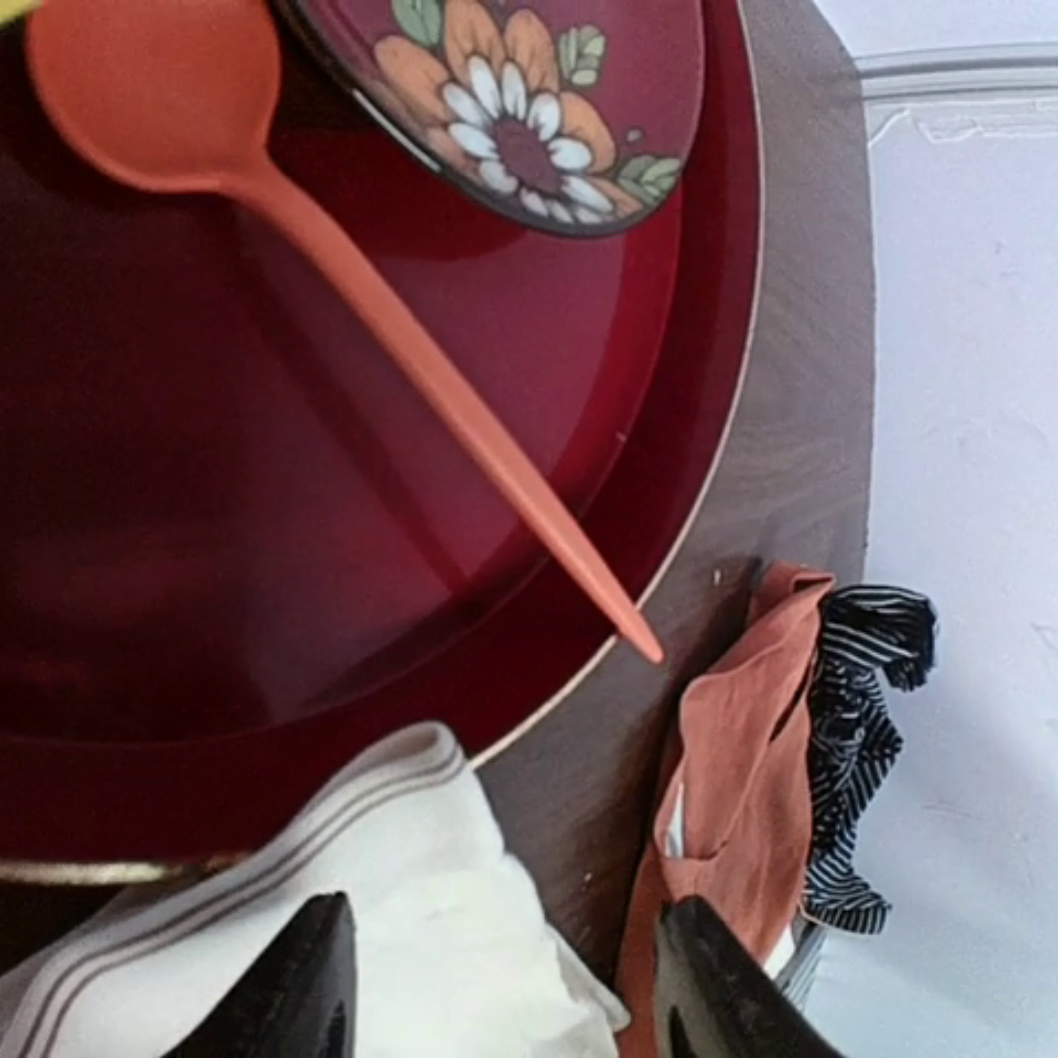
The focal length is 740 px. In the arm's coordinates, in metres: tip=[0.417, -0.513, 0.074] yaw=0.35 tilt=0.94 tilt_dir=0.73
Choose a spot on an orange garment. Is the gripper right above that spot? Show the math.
Orange garment: pixel (739, 739)
Spot straight below the gripper: (383, 866)
Offset right in the picture ≈ 0.199 m
Offset up in the picture ≈ -0.048 m, after correcting for the viewing angle (in raw pixels, the point is above the landing spot)
Picture right, in the arm's axes = (cos(yaw), sin(yaw)) = (cos(0.35), sin(0.35)) = (0.939, 0.343)
Picture up, in the arm's axes = (-sin(yaw), cos(yaw)) = (-0.343, 0.939)
Move = offset right × picture right + offset up × picture up = 0.199 × (0.939, 0.343) + (-0.048) × (-0.343, 0.939) = (0.203, 0.023) m
New position = tip + move = (0.417, -0.513) + (0.203, 0.023) = (0.620, -0.490) m
Length of the move = √(0.203² + 0.023²) = 0.204 m
Lined up (within 0.02 m)? 0.204 ≥ 0.02, so no
